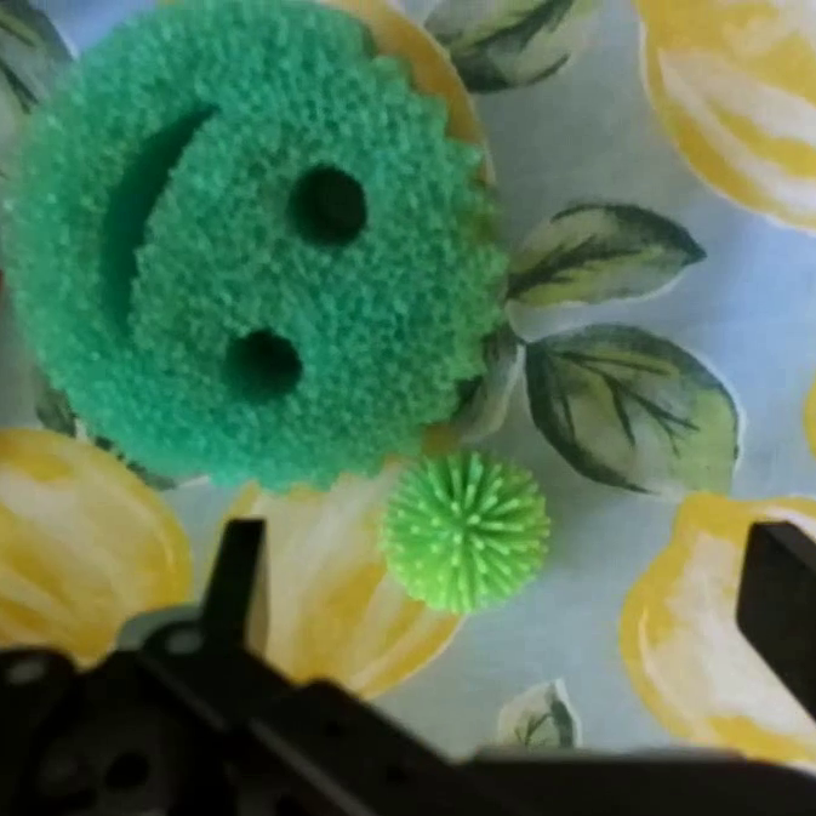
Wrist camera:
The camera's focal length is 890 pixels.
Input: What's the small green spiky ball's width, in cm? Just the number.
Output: 3.7
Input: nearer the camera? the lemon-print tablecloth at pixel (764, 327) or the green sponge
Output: green sponge
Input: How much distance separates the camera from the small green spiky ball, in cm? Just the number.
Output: 19.6
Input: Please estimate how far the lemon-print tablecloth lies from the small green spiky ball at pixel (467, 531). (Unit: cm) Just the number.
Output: 8.1
